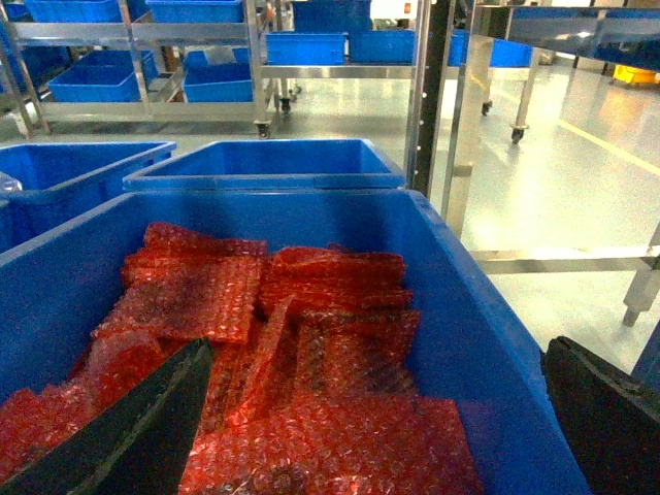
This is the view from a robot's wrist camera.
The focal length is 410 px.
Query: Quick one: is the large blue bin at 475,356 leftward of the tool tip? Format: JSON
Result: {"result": false}
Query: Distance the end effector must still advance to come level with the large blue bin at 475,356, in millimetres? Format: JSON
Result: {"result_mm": 101}
